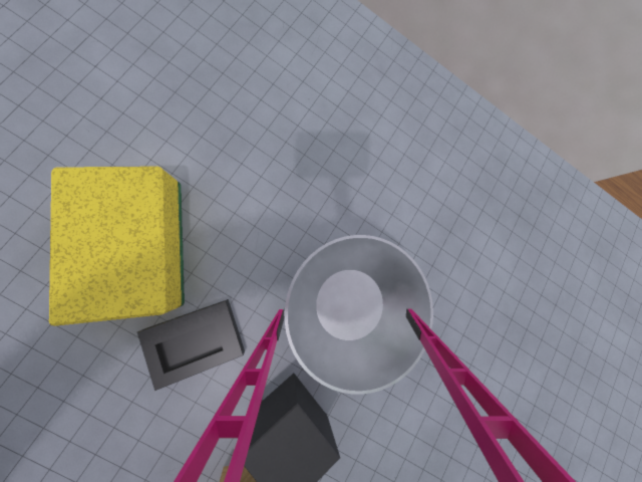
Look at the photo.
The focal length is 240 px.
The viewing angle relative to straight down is 11°.
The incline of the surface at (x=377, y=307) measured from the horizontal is 2°.
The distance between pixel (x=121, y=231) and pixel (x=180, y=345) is 10.1 centimetres.
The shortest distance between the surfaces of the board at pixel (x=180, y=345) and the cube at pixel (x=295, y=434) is 4.2 centimetres.
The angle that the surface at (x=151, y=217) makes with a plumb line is 90°.
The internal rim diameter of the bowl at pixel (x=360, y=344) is 11.7 centimetres.
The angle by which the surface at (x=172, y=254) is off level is 90°.
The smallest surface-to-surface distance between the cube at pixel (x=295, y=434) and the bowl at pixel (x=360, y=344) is 1.7 centimetres.
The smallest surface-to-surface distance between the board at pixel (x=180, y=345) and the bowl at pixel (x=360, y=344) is 5.0 centimetres.
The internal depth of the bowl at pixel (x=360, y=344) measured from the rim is 3.4 centimetres.
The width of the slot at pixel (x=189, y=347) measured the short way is 2.4 centimetres.
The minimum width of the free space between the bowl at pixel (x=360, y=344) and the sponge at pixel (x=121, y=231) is 8.4 centimetres.
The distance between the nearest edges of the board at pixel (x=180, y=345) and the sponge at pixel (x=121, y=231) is 0.7 centimetres.
